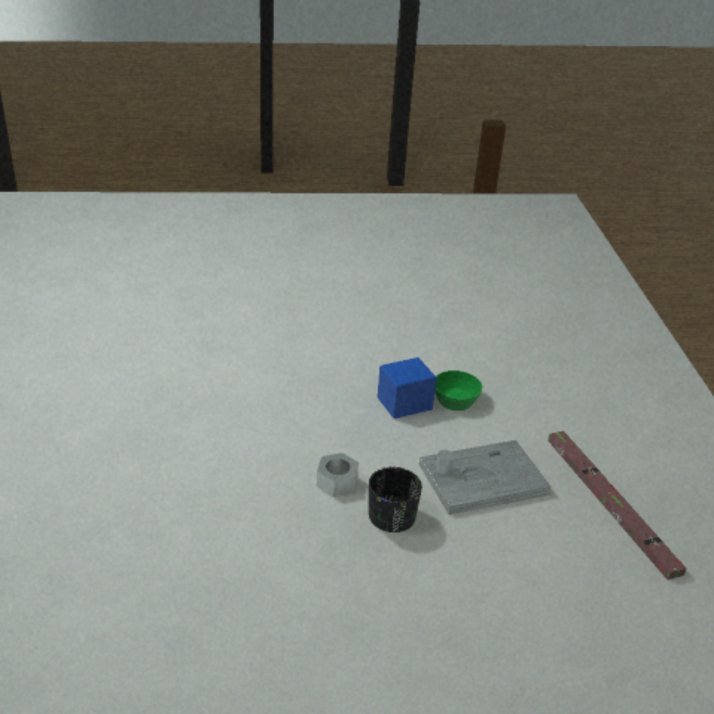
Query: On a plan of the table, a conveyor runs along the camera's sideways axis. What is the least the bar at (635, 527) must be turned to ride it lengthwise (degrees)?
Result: About 69°.
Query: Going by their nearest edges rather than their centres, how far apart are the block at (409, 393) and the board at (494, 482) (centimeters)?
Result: About 7.6cm.
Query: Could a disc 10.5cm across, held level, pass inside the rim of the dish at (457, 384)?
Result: No.
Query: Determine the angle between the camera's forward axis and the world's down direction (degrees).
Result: About 56°.
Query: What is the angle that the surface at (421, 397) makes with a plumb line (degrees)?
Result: About 0°.
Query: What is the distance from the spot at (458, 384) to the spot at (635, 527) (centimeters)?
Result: About 26.2cm.
